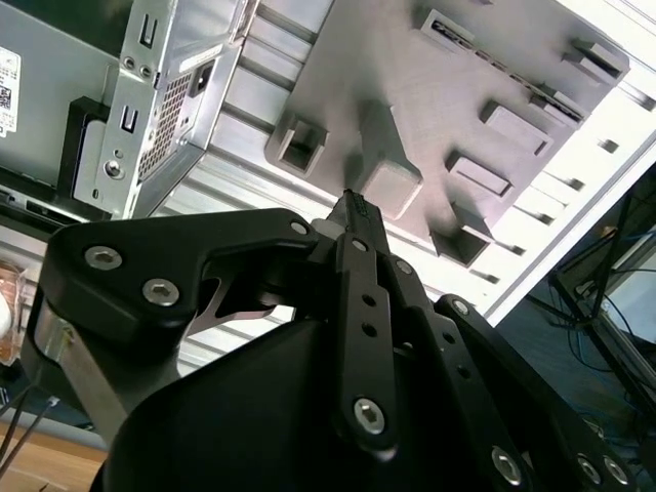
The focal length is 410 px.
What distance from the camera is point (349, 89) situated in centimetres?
32.1

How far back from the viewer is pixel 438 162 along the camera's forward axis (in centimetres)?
34.8

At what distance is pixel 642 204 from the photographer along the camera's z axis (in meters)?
1.19

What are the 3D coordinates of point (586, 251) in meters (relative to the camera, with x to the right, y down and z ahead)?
(0.809, 0.028, 1.252)

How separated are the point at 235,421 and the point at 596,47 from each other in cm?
33.4

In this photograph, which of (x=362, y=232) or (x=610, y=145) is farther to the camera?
(x=610, y=145)

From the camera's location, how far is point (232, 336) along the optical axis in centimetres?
47.9

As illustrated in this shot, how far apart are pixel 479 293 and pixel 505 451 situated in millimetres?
384

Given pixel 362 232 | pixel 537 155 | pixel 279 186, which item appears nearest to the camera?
pixel 362 232

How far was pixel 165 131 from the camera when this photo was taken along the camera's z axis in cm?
26.2

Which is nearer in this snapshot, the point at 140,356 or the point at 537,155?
the point at 140,356

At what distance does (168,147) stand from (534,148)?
0.935ft

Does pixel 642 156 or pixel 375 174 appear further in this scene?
pixel 642 156

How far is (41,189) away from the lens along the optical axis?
202 millimetres

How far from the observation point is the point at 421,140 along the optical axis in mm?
339

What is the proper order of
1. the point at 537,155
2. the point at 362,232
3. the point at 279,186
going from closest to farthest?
the point at 362,232, the point at 537,155, the point at 279,186

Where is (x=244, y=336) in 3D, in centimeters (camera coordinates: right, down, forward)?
(-9.7, 11.1, 47.8)

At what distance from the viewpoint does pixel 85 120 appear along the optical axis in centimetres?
17.6

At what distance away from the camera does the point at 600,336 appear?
3.432 ft

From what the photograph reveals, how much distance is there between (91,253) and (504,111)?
1.031ft

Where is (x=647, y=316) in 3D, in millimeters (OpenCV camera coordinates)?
(1037, 238, 1299)

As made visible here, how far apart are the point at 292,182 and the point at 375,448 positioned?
1.062ft

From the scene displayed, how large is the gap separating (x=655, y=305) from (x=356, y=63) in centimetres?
144.7
